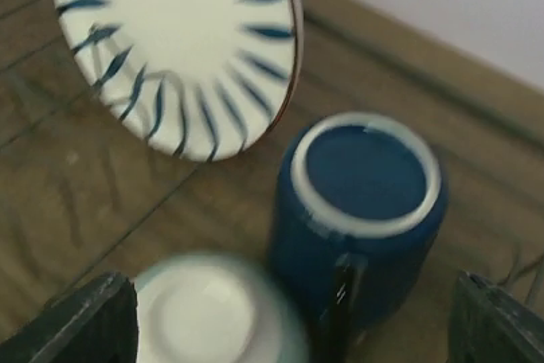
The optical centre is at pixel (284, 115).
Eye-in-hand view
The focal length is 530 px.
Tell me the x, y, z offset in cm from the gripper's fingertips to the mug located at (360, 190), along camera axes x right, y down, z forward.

(3.4, 0.1, 15.1)

